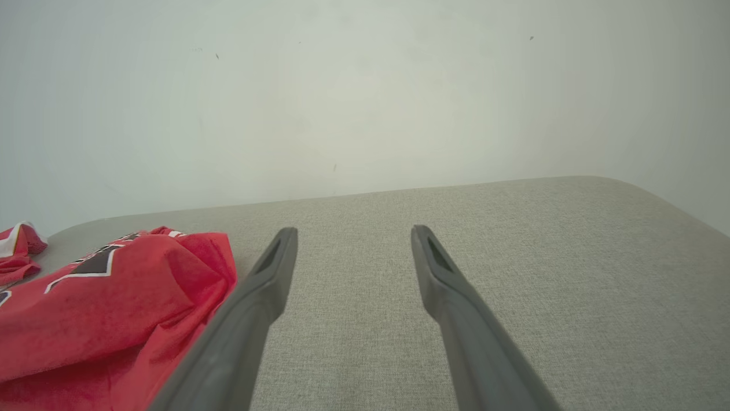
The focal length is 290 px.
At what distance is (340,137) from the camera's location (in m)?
0.589

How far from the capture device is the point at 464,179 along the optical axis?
0.600m

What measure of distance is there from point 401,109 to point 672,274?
1.486ft

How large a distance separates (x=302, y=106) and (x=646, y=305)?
1.866 ft

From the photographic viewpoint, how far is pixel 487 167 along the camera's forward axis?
1.921 feet

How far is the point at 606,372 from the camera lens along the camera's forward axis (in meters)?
0.169

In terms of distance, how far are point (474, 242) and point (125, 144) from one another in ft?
2.483

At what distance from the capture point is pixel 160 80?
57.5 cm

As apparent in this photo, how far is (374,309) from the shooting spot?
236 millimetres

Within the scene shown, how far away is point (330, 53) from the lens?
20.90 inches

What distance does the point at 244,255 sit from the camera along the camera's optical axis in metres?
0.327

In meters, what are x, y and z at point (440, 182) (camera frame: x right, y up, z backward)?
(0.160, 0.048, -0.607)

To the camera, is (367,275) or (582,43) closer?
(367,275)

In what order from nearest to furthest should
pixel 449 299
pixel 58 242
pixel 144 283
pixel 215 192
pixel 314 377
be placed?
pixel 449 299
pixel 314 377
pixel 144 283
pixel 58 242
pixel 215 192

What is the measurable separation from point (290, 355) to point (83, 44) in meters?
0.755

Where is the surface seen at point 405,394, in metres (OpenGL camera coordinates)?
(0.027, -0.123, -0.175)

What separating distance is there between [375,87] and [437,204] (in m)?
0.280

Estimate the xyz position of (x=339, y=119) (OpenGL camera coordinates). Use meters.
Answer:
(-0.050, 0.169, -0.575)

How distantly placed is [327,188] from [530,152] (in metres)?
0.421

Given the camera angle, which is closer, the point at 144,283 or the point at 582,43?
the point at 144,283

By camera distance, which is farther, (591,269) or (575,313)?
(591,269)

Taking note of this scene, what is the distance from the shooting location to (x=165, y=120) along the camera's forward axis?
605 millimetres

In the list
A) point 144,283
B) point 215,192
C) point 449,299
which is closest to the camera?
point 449,299
